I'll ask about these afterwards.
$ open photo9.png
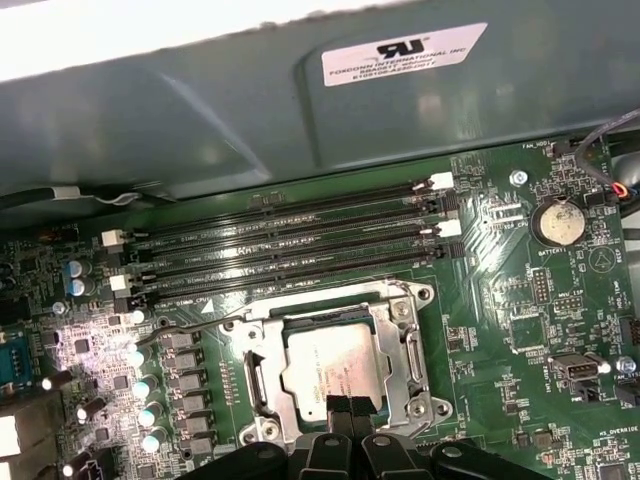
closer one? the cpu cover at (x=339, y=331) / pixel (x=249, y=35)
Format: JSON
{"estimate": "pixel (x=249, y=35)"}

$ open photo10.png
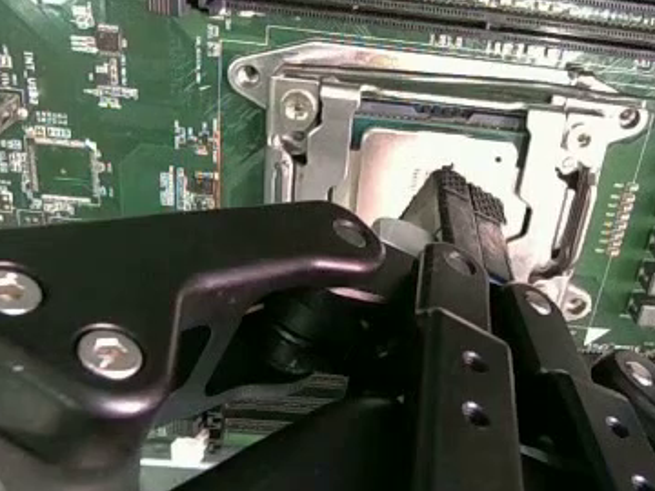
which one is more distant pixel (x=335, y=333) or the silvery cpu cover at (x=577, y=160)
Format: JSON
{"estimate": "silvery cpu cover at (x=577, y=160)"}

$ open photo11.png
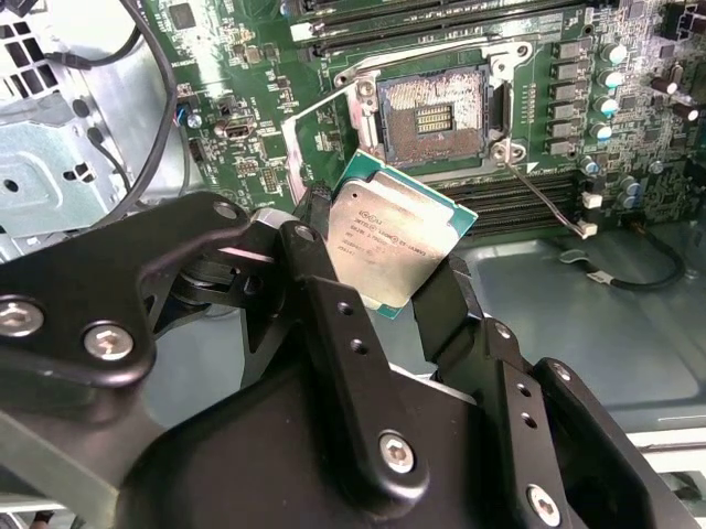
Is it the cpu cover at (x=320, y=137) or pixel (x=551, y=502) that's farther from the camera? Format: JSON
{"estimate": "cpu cover at (x=320, y=137)"}

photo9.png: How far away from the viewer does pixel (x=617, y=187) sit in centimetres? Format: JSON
{"estimate_cm": 16.3}

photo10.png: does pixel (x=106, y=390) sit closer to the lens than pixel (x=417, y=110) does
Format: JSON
{"estimate": true}

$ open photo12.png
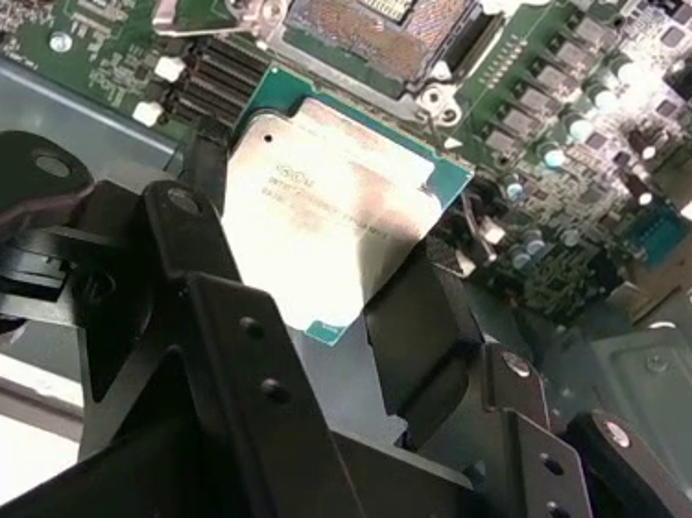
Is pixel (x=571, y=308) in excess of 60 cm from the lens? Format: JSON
{"estimate": false}

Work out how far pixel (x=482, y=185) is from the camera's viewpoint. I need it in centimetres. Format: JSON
{"estimate_cm": 30.8}

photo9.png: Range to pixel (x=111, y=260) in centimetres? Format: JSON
{"estimate_cm": 17.5}

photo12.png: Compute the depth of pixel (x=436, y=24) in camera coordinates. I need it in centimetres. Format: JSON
{"estimate_cm": 27.0}

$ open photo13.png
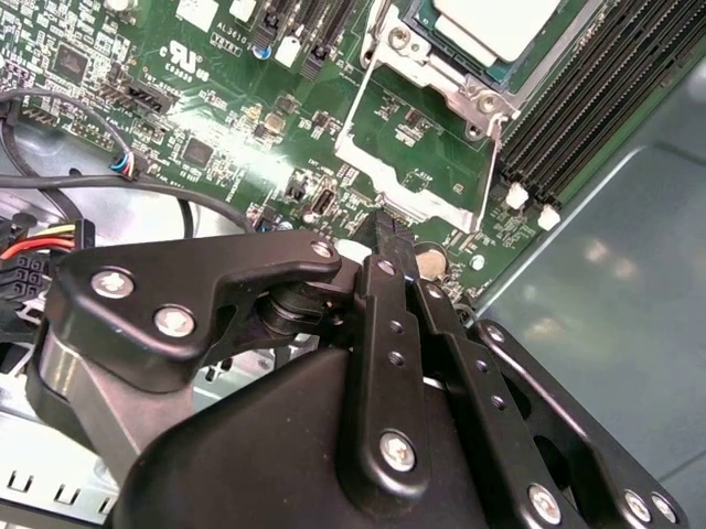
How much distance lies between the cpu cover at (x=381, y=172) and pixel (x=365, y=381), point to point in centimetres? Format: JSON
{"estimate_cm": 14.0}

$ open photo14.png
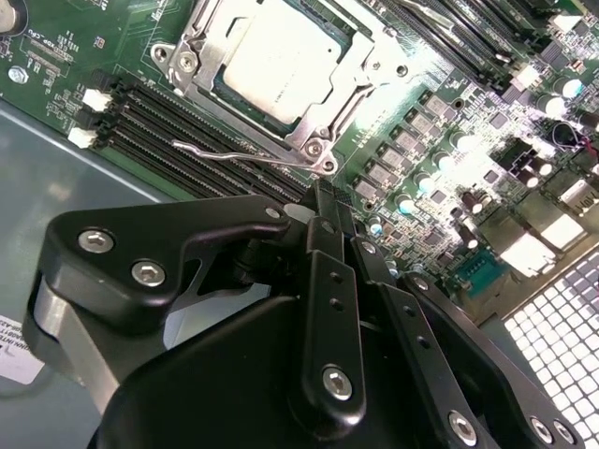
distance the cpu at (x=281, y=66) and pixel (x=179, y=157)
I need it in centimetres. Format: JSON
{"estimate_cm": 6.9}

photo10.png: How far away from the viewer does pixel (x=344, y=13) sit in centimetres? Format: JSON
{"estimate_cm": 16.4}

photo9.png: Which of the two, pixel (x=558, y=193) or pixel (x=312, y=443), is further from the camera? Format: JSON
{"estimate": "pixel (x=558, y=193)"}

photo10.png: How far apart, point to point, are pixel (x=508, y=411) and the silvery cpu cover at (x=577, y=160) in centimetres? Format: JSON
{"estimate_cm": 10.5}

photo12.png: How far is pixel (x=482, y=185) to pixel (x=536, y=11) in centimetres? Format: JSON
{"estimate_cm": 7.1}

